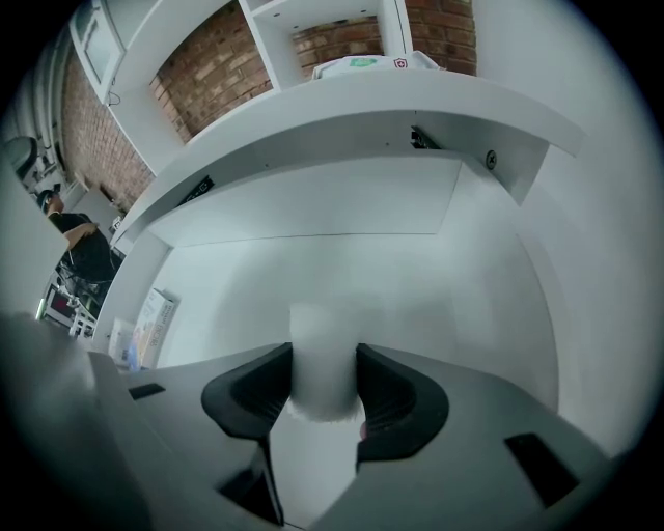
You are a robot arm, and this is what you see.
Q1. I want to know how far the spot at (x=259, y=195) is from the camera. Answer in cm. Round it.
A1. 13 centimeters.

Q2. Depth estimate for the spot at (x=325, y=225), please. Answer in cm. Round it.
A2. 15 centimeters.

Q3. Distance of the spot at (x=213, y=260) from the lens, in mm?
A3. 192 millimeters.

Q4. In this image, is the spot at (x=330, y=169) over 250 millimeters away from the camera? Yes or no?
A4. No.

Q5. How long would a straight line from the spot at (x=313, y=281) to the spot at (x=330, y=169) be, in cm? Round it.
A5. 9 centimeters.

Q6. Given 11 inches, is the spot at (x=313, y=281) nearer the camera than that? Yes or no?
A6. Yes.

